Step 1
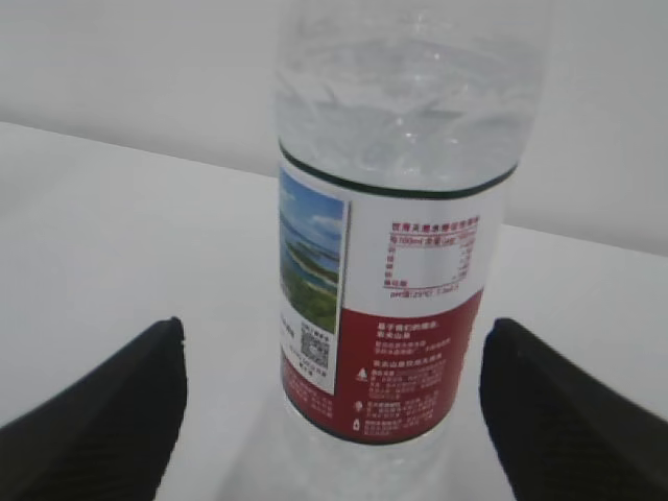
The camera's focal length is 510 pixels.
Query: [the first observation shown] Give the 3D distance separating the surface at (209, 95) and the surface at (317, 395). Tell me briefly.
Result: Looks like 25.8 centimeters.
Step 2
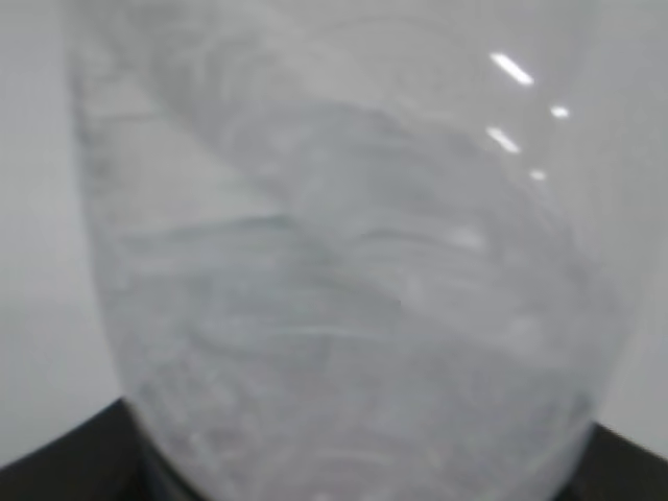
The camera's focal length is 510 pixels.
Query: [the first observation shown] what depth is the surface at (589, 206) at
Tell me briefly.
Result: 30.8 centimeters or so.
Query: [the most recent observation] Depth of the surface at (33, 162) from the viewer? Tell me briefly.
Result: Somewhere near 44.0 centimeters.
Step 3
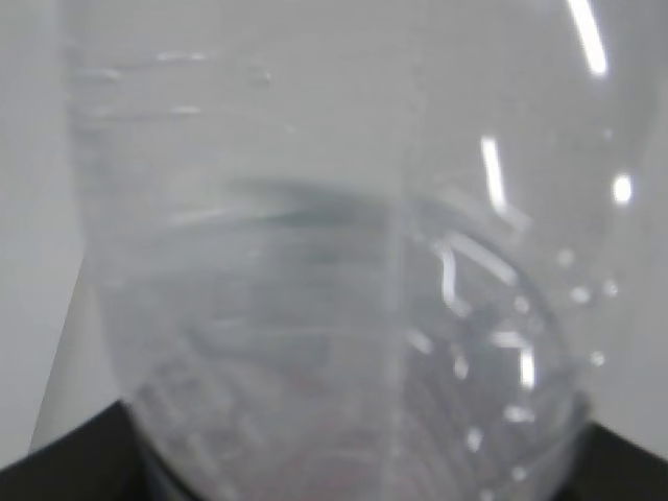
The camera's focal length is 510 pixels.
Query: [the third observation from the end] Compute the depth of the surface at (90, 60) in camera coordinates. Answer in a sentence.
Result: It's 36.8 centimeters away.
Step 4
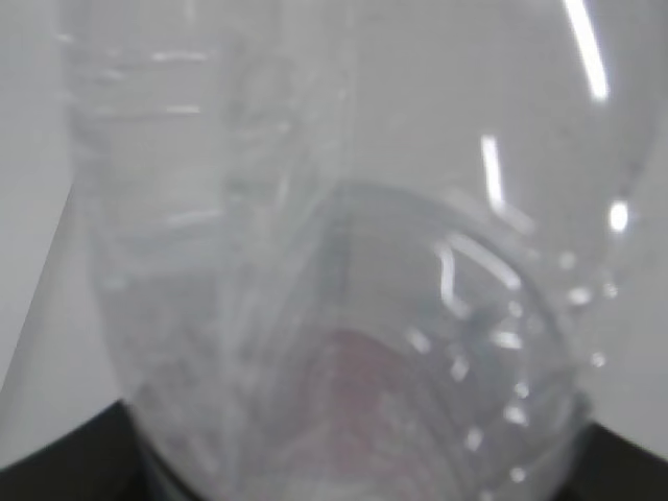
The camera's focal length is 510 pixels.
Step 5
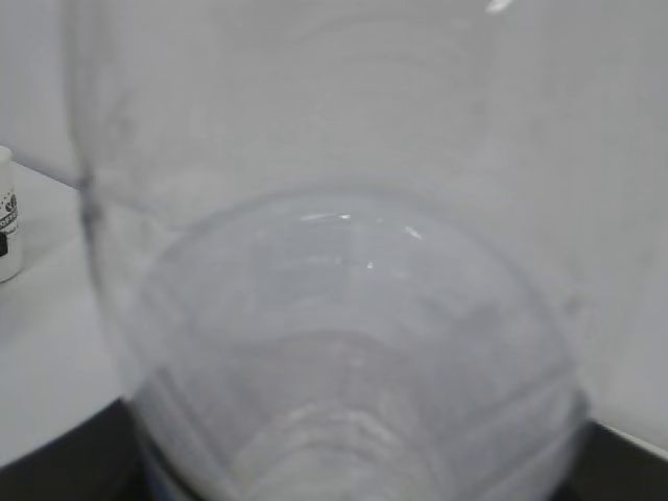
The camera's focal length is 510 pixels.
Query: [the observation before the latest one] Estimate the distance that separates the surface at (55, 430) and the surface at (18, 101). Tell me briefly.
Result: roughly 24.3 centimeters
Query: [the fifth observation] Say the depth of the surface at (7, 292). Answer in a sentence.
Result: The surface at (7, 292) sits about 48.9 centimeters away.
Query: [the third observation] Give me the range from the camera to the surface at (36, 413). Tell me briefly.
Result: Maybe 35.1 centimeters.
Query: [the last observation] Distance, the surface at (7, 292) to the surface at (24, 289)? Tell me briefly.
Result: Roughly 1.5 centimeters.
